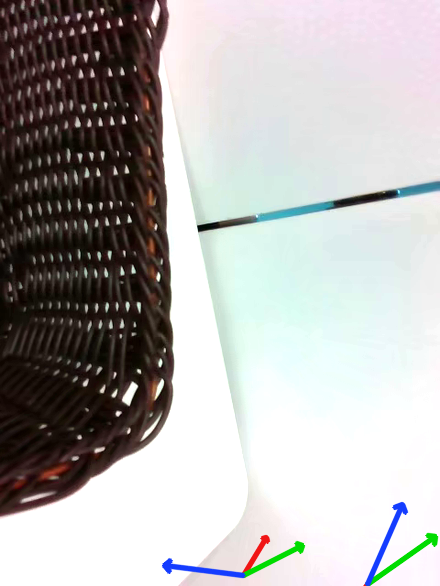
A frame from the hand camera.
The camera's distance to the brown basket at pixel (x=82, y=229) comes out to 356 millimetres.
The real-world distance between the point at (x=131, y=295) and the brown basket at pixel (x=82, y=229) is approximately 57 millimetres.
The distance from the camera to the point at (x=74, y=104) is 356 millimetres.
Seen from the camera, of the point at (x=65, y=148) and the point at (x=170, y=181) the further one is the point at (x=170, y=181).
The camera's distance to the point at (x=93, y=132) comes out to 349 millimetres.
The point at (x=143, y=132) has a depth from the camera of 332 millimetres.
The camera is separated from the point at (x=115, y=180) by 340 millimetres.
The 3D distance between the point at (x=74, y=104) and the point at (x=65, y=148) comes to 28 millimetres.
